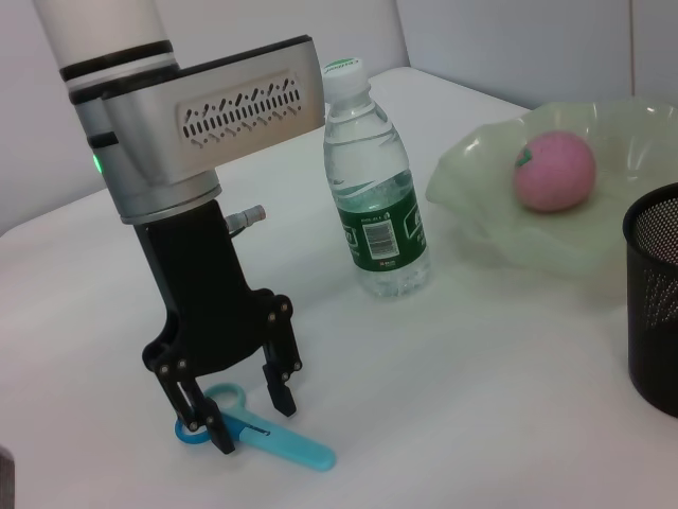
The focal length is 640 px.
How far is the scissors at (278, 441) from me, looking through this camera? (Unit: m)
0.402 m
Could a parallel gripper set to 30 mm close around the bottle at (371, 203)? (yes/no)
no
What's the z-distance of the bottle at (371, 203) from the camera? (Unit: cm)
44.9 cm
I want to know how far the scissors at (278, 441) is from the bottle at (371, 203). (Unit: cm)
17.1 cm
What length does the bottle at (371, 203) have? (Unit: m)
0.179 m
